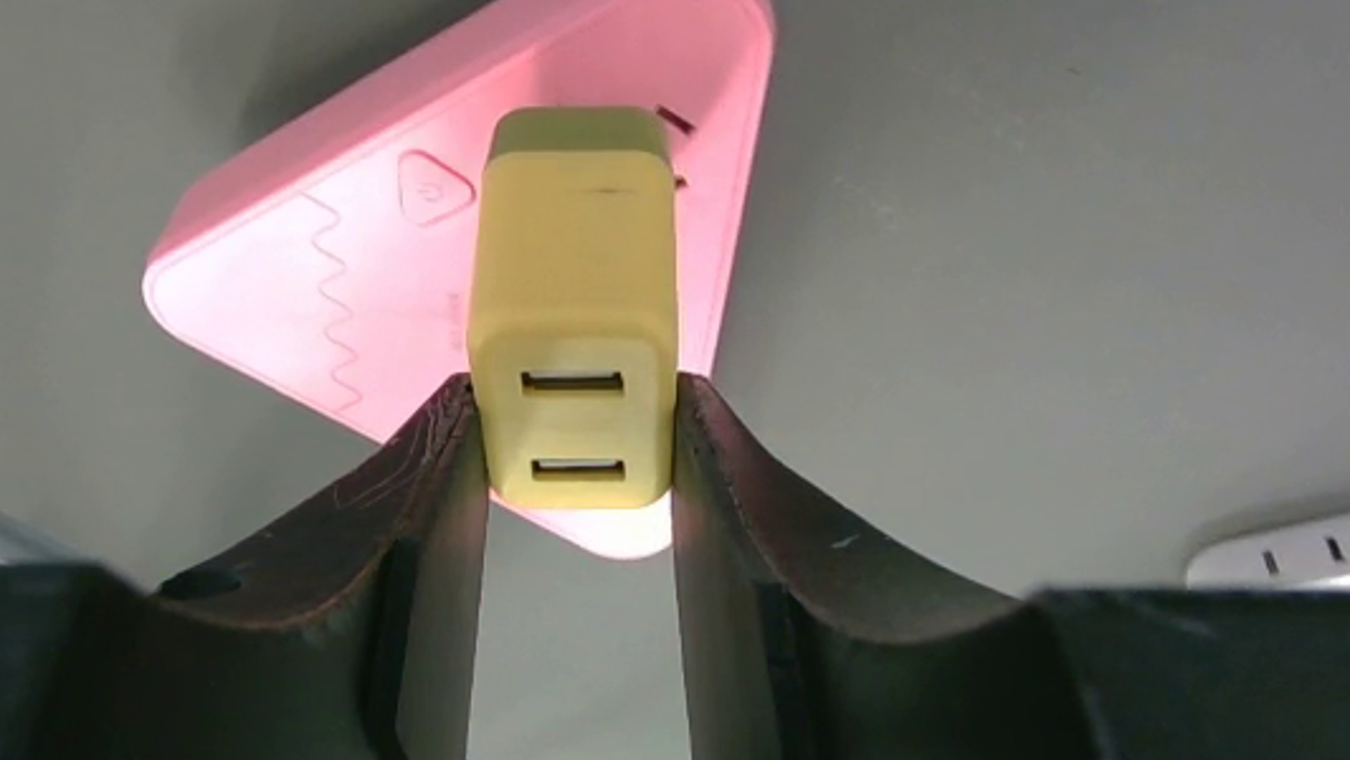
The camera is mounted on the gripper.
[request] Switching sharp focus from the yellow plug to the pink triangular socket, should the focus distance move nearer or farther?
[reply] farther
[request] A cursor meant for the pink triangular socket was placed on the yellow plug by mistake. Which direction, as seen in this photo, corrects it: left or right?
[reply] left
[request] Which way should the pink triangular socket be pushed to move it toward the nearest side edge of the photo, left or right?
[reply] left
